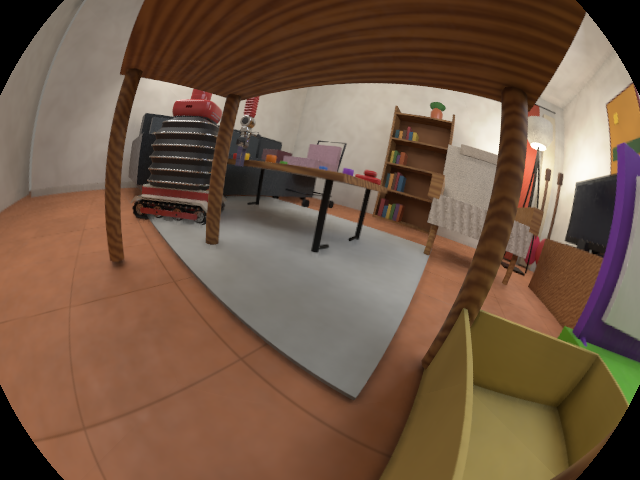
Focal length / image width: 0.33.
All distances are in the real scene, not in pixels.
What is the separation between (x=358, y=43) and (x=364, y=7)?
0.404 feet

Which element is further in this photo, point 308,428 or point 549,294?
point 549,294

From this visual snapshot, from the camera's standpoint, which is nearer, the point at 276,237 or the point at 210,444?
the point at 210,444

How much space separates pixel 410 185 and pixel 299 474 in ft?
11.219

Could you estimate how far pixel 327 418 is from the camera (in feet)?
0.988

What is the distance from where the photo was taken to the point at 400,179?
2.888 meters

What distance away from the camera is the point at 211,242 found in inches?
36.18

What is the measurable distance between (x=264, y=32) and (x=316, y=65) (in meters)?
0.189

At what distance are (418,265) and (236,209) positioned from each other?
5.058 feet

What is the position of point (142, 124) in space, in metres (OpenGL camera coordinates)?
(-2.176, 1.416, -1.662)

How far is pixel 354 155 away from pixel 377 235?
2410 mm

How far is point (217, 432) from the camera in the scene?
0.720 feet

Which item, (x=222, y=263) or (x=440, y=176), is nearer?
(x=222, y=263)

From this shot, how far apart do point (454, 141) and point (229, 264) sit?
363.1cm

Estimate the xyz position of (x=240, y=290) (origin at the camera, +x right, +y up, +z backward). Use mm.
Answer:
(-257, -164, -639)

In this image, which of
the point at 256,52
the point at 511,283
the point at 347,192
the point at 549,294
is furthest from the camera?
the point at 347,192

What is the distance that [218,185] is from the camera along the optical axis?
0.852 m

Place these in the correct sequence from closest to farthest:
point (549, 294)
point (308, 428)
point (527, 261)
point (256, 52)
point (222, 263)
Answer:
point (308, 428)
point (256, 52)
point (222, 263)
point (549, 294)
point (527, 261)

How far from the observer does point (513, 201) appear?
0.289m

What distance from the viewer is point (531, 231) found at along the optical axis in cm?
102.4

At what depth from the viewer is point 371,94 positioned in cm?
333.3

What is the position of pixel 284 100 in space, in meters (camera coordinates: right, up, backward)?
(-0.743, 2.920, -3.721)

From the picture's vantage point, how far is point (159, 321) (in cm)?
41.4
